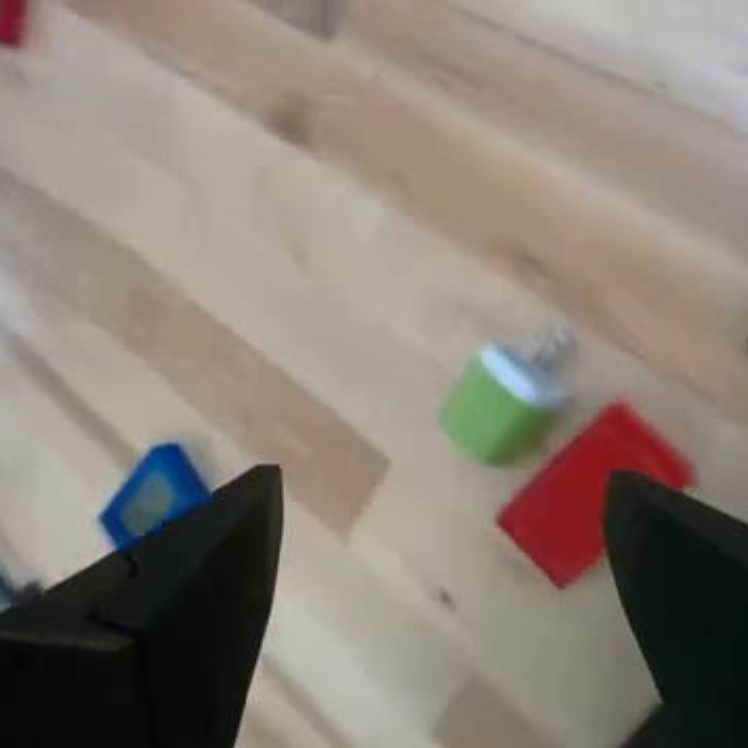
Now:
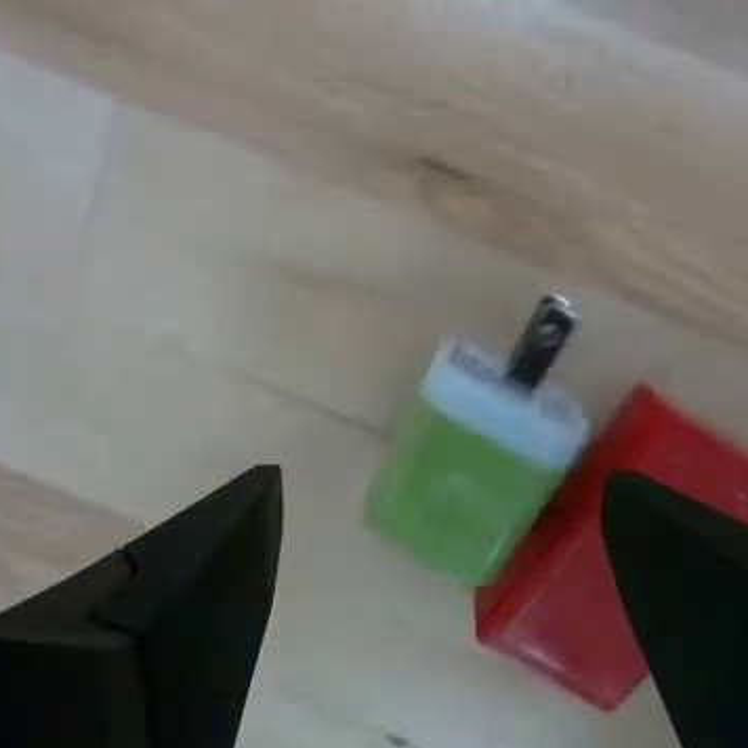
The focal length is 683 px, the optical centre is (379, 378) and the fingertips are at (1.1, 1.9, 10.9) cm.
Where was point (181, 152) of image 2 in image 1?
[410, 235]
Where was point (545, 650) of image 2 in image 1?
[527, 537]
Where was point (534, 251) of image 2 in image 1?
[568, 309]
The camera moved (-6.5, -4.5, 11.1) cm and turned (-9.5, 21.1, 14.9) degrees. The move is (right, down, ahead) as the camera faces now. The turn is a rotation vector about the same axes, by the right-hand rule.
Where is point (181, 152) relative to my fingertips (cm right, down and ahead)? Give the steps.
In image 1: (410, 235)
Lens distortion: small
With the camera's turn undone = (410, 235) rotated by (9.5, -21.1, -14.9) degrees = (87, 129)
Shift in x = 87 - 181 = -94 px
Pixels from centre = 87 - 379 = -292 px
Depth = (focal length * move right - pixels from centre * move ahead) / shift = (683 * (-6.5) - (-292) * 11.1) / (-94) = (-4439.5 - (-3241.2)) / (-94) = -1198.3 / (-94) = 12.7 cm
Right of the camera = (x - centre x) * depth / focal length = (181 - 379) * 12.7 / 683 = -3.7 cm
Down from the camera = (y - centre y) * depth / focal length = (152 - 378) * 12.7 / 683 = -4.2 cm
From the fingertips = (right, down, depth) - fingertips = (-3.7, -4.2, 12.7) - (1.1, 1.9, 10.9) = (-4.8, -6.1, 1.8) cm
Would closing now pinch that exact spot? no
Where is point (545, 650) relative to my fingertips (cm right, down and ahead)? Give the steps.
In image 1: (527, 537)
Lens distortion: small
With the camera's turn undone = (527, 537) rotated by (9.5, -21.1, -14.9) degrees = (294, 410)
Shift in x = 294 - 545 = -251 px
Pixels from centre = 294 - 379 = -85 px
Depth = (focal length * move right - pixels from centre * move ahead) / shift = (683 * (-6.5) - (-85) * 11.1) / (-251) = (-4439.5 - (-943.5)) / (-251) = -3496 / (-251) = 13.9 cm
Right of the camera = (x - centre x) * depth / focal length = (545 - 379) * 13.9 / 683 = 3.4 cm
Down from the camera = (y - centre y) * depth / focal length = (650 - 378) * 13.9 / 683 = 5.5 cm
From the fingertips = (right, down, depth) - fingertips = (3.4, 5.5, 13.9) - (1.1, 1.9, 10.9) = (2.3, 3.6, 3.0) cm
Would closing now pinch that exact spot? no
